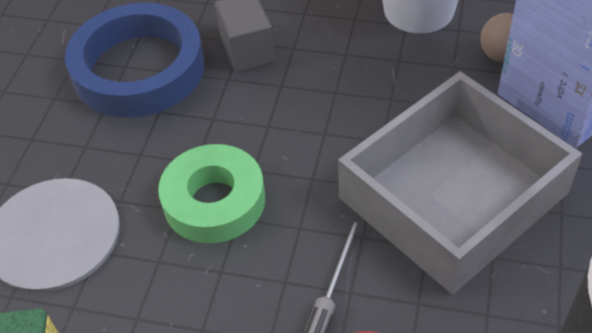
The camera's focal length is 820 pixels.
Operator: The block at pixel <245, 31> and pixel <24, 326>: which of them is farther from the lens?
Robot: block at pixel <245, 31>
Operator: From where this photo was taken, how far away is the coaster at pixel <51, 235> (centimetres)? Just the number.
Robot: 54.7
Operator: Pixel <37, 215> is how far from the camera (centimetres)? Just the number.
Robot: 55.8
